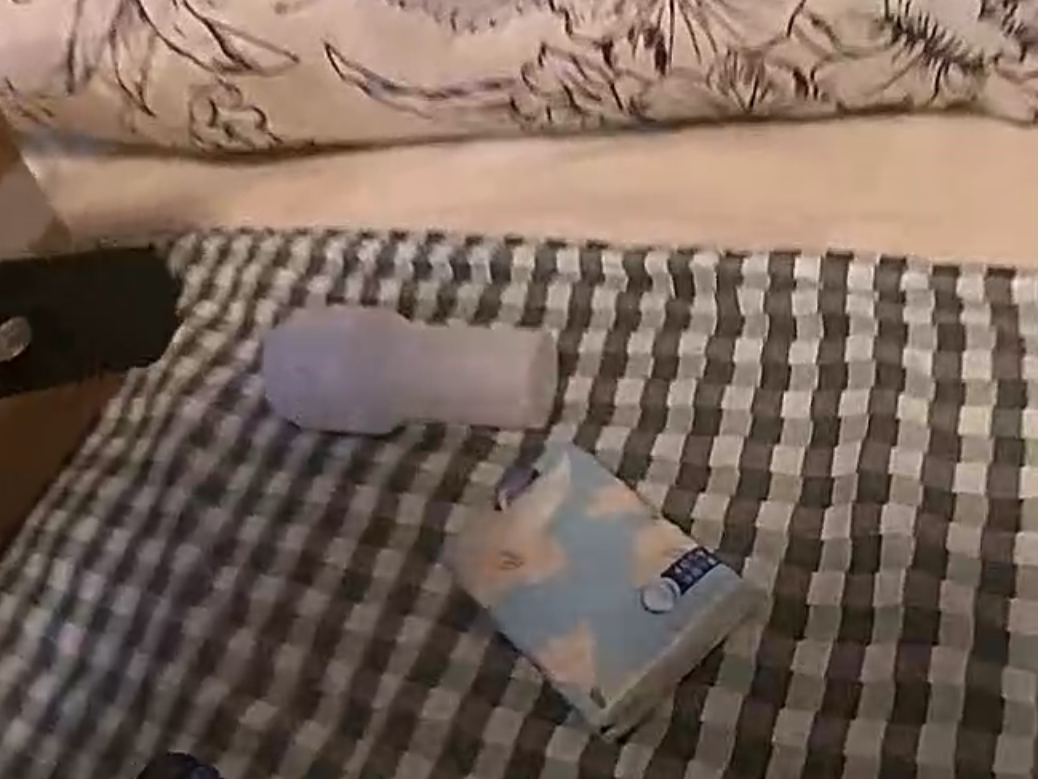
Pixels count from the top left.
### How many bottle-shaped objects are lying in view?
Just one

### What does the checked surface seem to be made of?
It seems to be made of woven fabric.

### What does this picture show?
A pale bottle-shaped object and a light blue and peach packet lie on a black, grey and white checked cloth, with a floral-patterned fabric behind them.

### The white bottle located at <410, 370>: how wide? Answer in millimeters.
About 35 mm.

